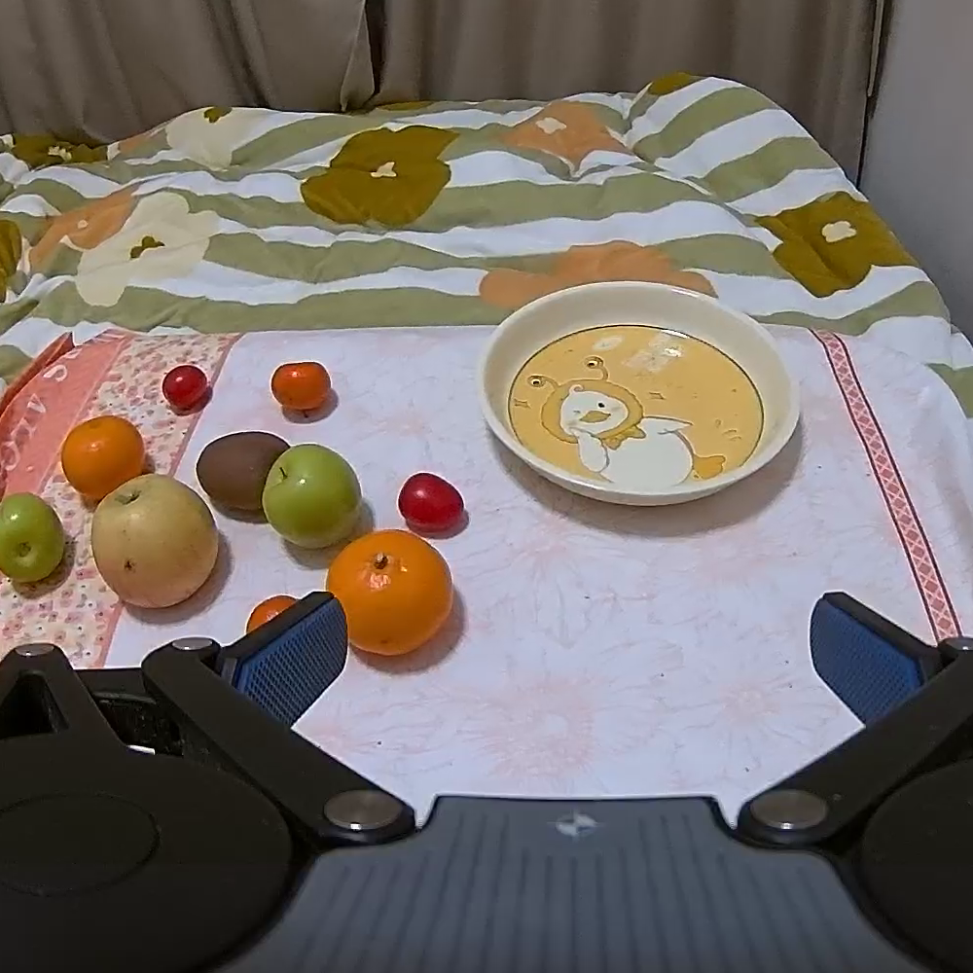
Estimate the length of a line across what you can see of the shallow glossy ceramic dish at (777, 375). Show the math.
Physical span ≈ 19.4 cm
Edge pixels: (481, 395), (797, 395)
Span in pixels = 797 − 481 = 316 px
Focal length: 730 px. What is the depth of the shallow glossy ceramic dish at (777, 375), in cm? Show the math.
Distance = focal length × physical span ÷ span in pixels = 730 × 19.4 ÷ 316 = 44.8 cm
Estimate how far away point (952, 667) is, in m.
0.080
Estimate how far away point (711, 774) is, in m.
0.296
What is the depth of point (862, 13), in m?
1.200
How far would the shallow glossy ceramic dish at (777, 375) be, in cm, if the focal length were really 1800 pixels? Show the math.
Distance = focal length × physical span ÷ span in pixels = 1800 × 19.4 ÷ 316 = 110.5 cm
